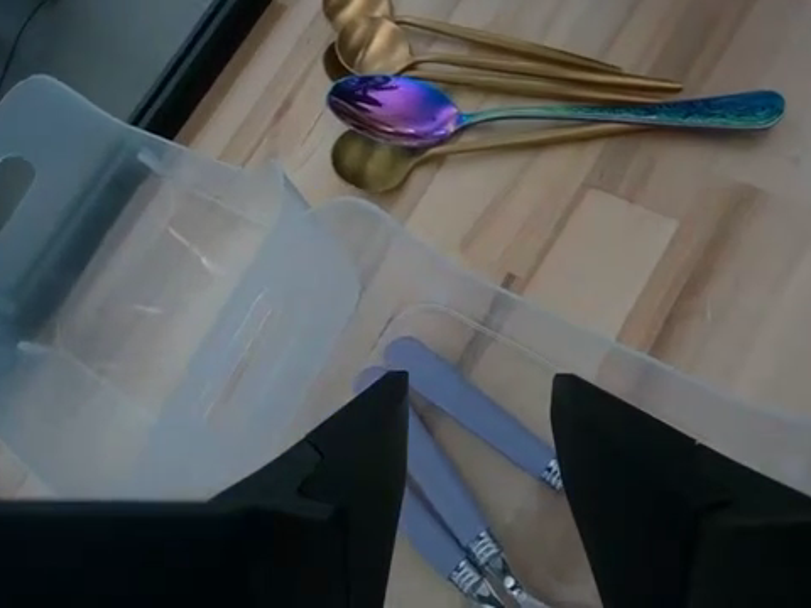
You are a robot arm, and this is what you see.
Q1. Are the gripper and the gold spoon @ x=374, y=166 aligned to within 1 inch? (yes/no)
A1. no

Q2. Are the gripper and the iridescent purple spoon @ x=392, y=108 aligned to within 2 inches? (yes/no)
A2. no

Q3. what depth is the iridescent purple spoon @ x=392, y=108 at
[inches] Number only.
A3. 10.5

